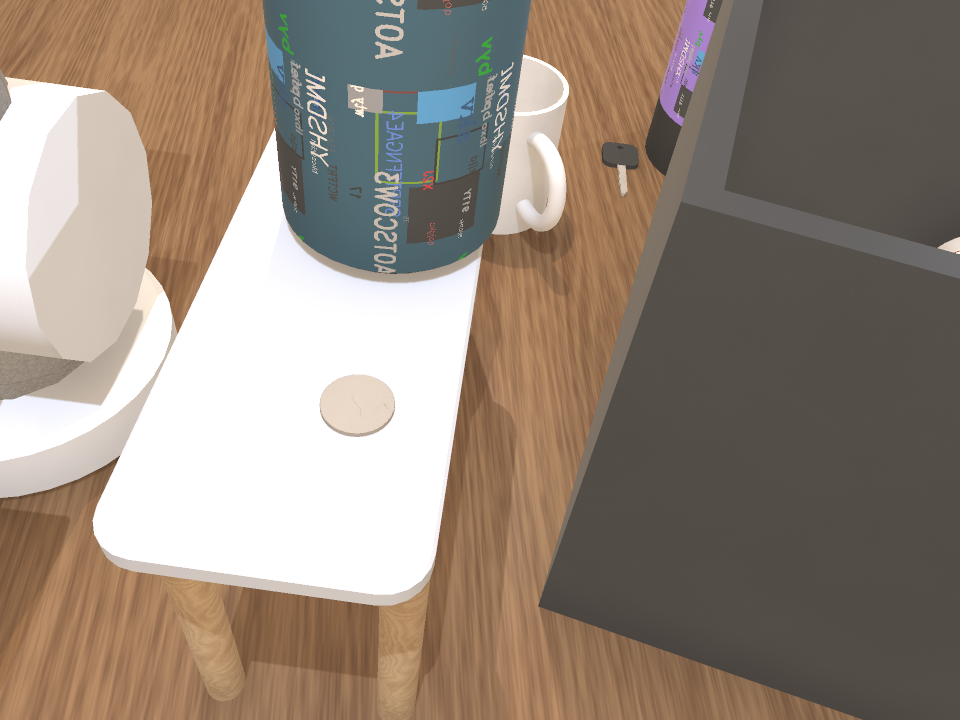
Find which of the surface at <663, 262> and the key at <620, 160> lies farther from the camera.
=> key at <620, 160>
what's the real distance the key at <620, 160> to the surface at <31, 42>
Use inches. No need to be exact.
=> 17
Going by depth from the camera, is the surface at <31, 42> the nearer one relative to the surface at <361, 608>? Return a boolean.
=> False
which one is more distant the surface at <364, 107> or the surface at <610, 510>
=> surface at <610, 510>
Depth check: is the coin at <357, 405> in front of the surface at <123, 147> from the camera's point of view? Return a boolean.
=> True
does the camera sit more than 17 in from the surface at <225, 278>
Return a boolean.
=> False
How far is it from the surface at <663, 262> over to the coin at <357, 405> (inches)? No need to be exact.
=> 4
